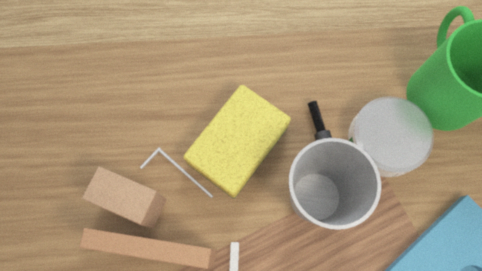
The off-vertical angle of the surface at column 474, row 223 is 90°.
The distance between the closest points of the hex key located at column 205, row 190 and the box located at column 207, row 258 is 5.3 centimetres.
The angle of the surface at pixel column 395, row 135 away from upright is 90°.
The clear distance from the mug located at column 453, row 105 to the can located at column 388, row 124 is 0.7 centimetres.
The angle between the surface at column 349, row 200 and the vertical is 7°.
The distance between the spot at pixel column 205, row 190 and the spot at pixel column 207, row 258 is 10.8 centimetres.
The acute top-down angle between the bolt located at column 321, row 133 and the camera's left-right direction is 76°.
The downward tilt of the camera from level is 74°.
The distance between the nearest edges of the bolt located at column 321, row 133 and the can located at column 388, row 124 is 1.9 centimetres.
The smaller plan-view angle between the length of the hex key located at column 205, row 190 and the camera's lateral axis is 41°.
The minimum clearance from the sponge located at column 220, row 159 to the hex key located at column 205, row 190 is 0.7 centimetres.
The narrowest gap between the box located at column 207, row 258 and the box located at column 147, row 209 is 1.1 centimetres.
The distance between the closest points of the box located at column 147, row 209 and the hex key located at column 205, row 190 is 1.9 centimetres.
